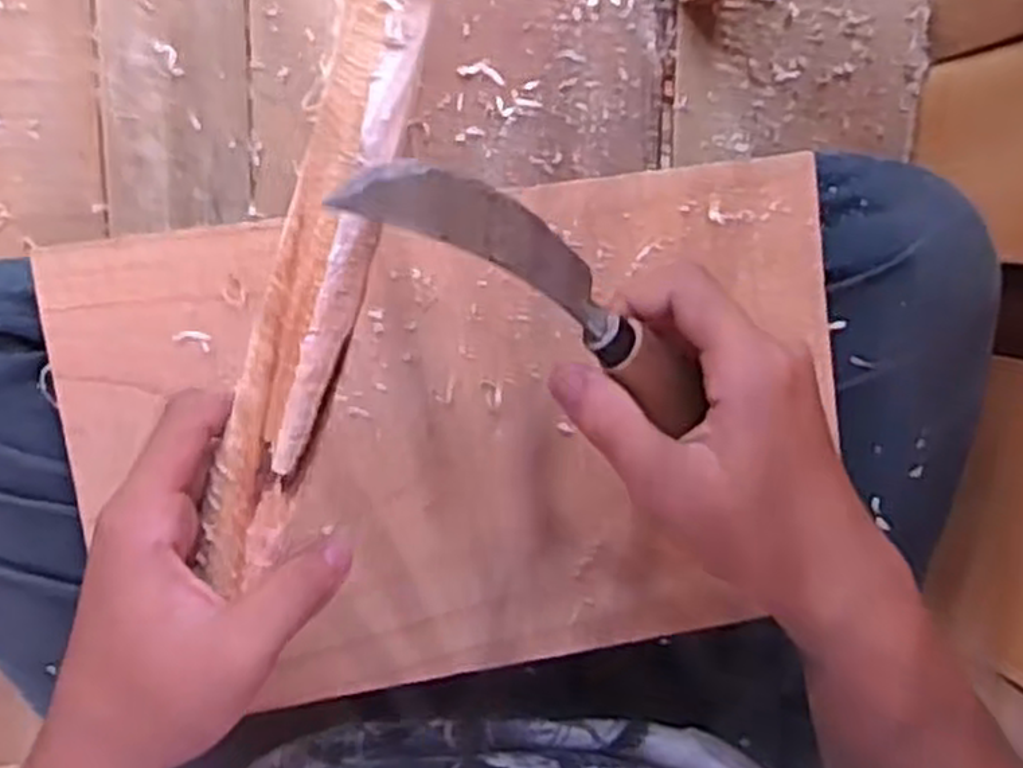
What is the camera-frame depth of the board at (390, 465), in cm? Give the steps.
Edge pixels: (72, 481), (835, 385)
Physical span across the view: about 32.9 cm
Span in the image = sqrt((835 - 72)^2 + (481 - 385)^2) = 769 px
Focal length: about 1010 px
Distance = focal length * physical span / span in the image = 1010 * 32.9 / 769 = 43.2 cm
